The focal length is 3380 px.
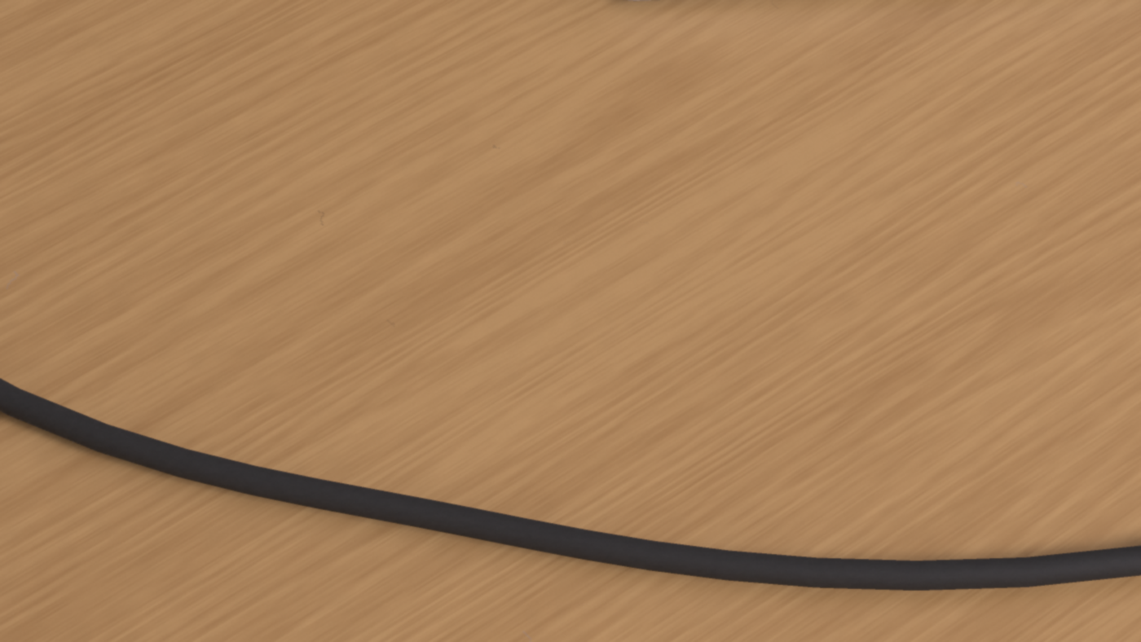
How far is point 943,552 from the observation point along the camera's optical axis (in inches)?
21.41

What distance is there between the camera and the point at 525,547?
21.21 inches

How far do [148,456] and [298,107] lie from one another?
8.6 centimetres

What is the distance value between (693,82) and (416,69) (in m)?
0.050

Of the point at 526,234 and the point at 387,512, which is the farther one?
the point at 526,234

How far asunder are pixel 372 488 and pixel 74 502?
0.048 meters

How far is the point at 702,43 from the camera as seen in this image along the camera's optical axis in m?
0.618

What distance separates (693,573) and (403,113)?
114 millimetres

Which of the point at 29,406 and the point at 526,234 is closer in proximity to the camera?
the point at 29,406

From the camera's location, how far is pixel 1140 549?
54.0cm

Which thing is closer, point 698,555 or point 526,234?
point 698,555

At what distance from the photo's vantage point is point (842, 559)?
0.537 meters

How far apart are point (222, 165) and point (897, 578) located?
14.4cm

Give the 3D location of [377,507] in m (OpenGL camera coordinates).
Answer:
(-0.031, -0.030, -0.540)

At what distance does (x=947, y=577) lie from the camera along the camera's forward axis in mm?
535

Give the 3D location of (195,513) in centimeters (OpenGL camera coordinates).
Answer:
(-6.0, -3.1, -54.3)

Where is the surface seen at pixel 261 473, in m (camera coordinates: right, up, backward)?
(-0.050, -0.025, -0.543)

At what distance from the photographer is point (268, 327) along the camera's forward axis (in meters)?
0.569

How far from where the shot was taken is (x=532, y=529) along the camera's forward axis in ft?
1.764

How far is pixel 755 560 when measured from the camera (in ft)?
1.756

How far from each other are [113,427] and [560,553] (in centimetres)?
7.6
